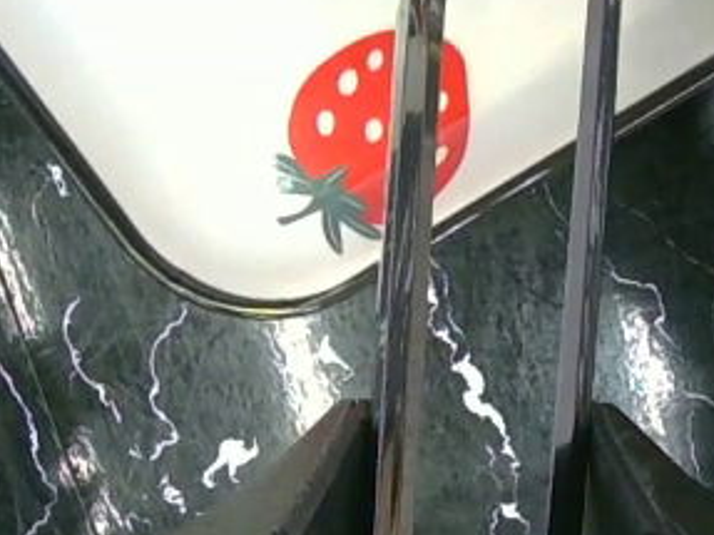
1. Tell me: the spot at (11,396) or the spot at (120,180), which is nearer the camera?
The spot at (120,180) is the nearer one.
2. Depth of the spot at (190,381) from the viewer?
About 29.5cm from the camera.
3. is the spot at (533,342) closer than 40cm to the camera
yes
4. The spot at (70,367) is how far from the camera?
30.3cm, roughly.
